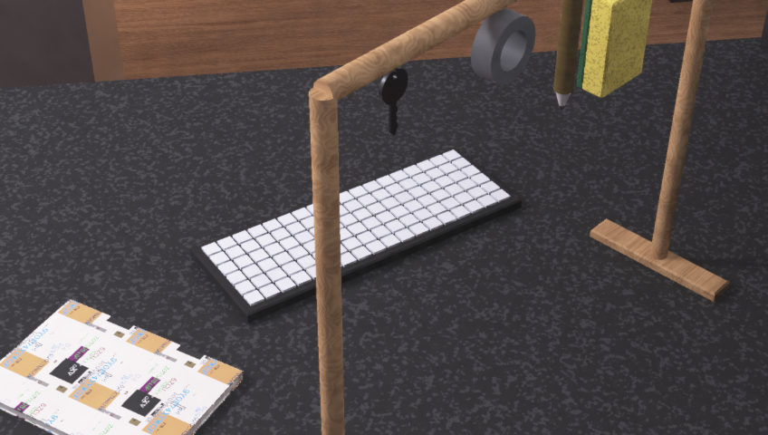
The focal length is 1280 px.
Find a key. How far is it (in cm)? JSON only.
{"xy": [392, 93], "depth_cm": 89.7}
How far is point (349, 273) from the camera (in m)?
1.367
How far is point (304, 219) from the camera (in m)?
1.432
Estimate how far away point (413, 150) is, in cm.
156.9
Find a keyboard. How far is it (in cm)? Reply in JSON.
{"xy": [369, 231], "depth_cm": 142.1}
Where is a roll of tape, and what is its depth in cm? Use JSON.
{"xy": [503, 46], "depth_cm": 94.1}
